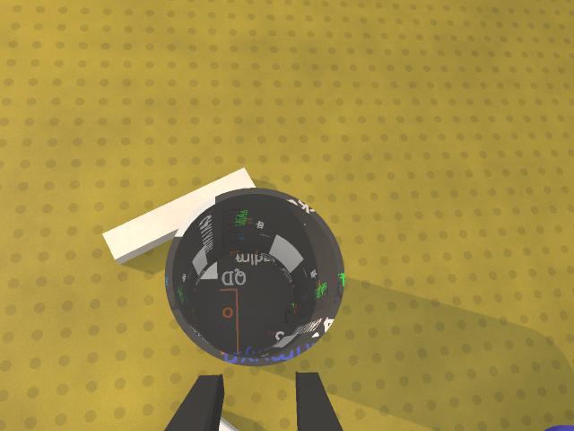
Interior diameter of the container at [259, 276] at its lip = 5.9 cm
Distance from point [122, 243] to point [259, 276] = 7.5 cm
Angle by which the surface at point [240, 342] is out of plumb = 90 degrees
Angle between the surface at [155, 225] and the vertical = 90 degrees
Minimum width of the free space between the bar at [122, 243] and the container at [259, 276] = 2.1 cm
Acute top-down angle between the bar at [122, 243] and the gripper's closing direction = 29 degrees
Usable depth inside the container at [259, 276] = 8.7 cm
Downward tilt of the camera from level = 70 degrees
